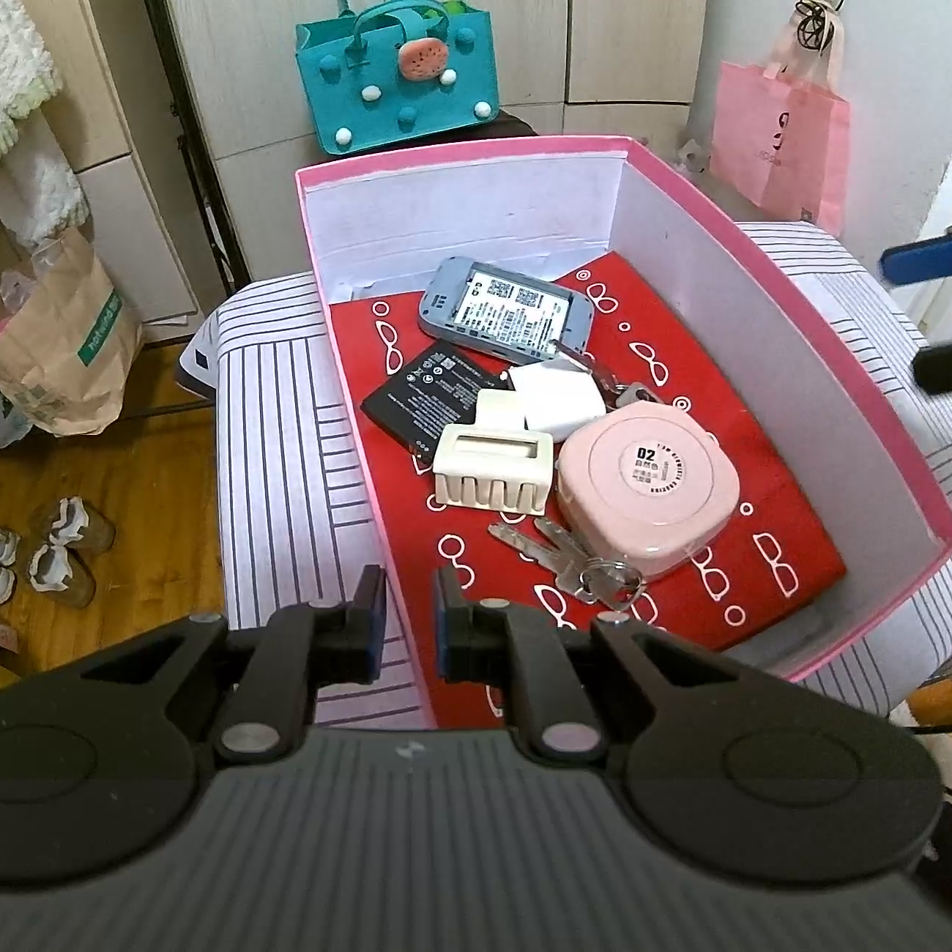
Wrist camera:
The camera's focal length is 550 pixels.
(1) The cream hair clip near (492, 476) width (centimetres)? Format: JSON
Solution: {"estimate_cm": 5}
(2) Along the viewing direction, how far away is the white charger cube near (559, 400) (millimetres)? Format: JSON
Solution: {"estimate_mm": 258}
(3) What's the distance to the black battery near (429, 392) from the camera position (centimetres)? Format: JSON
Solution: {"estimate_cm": 28}
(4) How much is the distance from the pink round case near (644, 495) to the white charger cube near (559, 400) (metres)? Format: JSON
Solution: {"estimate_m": 0.07}
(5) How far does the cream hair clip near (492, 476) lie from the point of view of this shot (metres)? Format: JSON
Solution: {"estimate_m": 0.23}
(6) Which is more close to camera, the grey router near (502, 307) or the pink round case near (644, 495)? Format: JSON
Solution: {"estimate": "pink round case"}
